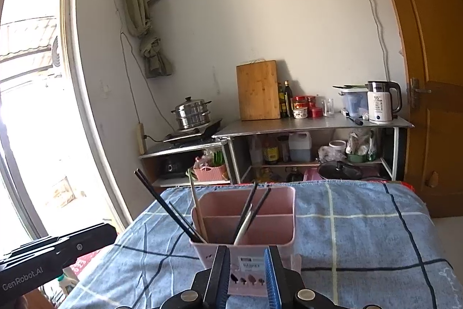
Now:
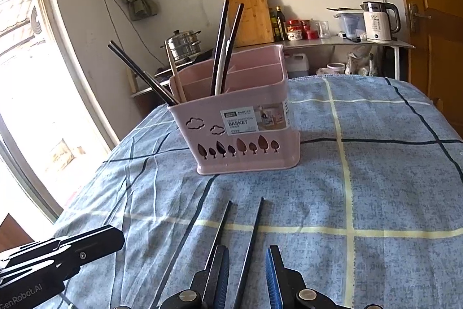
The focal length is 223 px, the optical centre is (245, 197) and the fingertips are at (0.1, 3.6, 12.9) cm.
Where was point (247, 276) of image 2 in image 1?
out of view
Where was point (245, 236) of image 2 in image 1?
out of view
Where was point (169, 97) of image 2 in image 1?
[191, 231]
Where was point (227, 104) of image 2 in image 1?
[244, 253]
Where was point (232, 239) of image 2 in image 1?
out of view
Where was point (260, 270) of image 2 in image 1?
out of view
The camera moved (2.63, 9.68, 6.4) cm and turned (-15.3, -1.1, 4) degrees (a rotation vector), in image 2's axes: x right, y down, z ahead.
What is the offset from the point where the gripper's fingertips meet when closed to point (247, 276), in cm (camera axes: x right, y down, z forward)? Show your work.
Match in image 1: out of view, so can't triangulate
Depth ≈ 18.4 cm
Right of the camera ≈ 0.2 cm
Down from the camera ≈ 6.9 cm
From the fingertips = (right, down, depth) − fingertips = (0.2, 6.9, 18.4) − (0.1, 3.6, 12.9) = (0.1, 3.3, 5.5) cm
Between the fingers? no
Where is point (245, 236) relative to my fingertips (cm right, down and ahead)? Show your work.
Match in image 1: out of view, so can't triangulate
Depth ≈ 21.6 cm
Right of the camera = (x − centre x) × depth / focal length = (245 − 245) × 21.6 / 223 = 0.0 cm
Down from the camera = (y − centre y) × depth / focal length = (236 − 197) × 21.6 / 223 = 3.8 cm
From the fingertips = (right, down, depth) − fingertips = (0.0, 3.8, 21.6) − (0.1, 3.6, 12.9) = (-0.1, 0.2, 8.7) cm
Between the fingers? no
